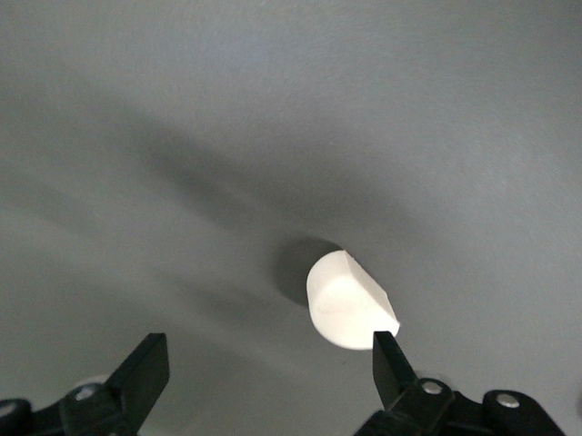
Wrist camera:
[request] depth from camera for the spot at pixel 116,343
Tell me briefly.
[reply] About 25.6cm from the camera.
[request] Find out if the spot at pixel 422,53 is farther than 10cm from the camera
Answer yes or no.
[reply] Yes.
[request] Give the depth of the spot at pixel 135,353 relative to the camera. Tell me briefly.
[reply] Depth: 13.1cm.
